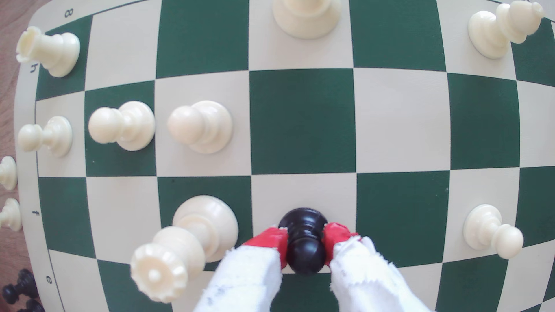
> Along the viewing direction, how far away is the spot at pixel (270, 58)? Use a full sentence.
The camera sees the spot at pixel (270, 58) at a depth of 12.3 centimeters.
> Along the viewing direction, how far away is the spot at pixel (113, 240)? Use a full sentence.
The camera sees the spot at pixel (113, 240) at a depth of 13.0 centimeters.
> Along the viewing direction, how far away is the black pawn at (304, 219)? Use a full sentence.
The camera sees the black pawn at (304, 219) at a depth of 11.6 centimeters.
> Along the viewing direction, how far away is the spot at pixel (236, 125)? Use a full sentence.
The camera sees the spot at pixel (236, 125) at a depth of 12.5 centimeters.
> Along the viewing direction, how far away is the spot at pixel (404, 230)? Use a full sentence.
The camera sees the spot at pixel (404, 230) at a depth of 12.5 centimeters.
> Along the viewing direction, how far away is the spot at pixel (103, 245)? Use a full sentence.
The camera sees the spot at pixel (103, 245) at a depth of 13.1 centimeters.
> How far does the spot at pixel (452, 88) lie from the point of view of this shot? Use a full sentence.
From the lens, the spot at pixel (452, 88) is about 12.1 centimeters away.
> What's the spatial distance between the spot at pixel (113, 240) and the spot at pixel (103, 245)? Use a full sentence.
The distance separating the spot at pixel (113, 240) and the spot at pixel (103, 245) is roughly 0.7 centimeters.
